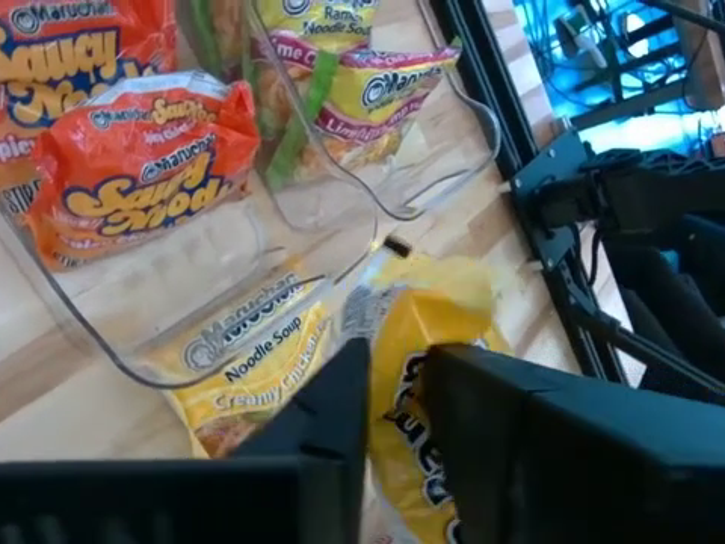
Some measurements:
Okay, and how long is the red-orange packet at 145,153 (inches)?
=> 4.5
Distance from camera: which is greater, the orange packet at 8,59 or the yellow packet at 422,301?
=> orange packet
Measure the straight-line distance from the orange packet at 8,59 to the yellow packet at 422,301. Report lengths in inches.
=> 8.7
Teleop here, how wide is the red-orange packet at 145,153 so I can set the jaws (inches)?
=> 3.0
For this image, determine the depth of the red-orange packet at 145,153. Report lengths in inches.
=> 8.4
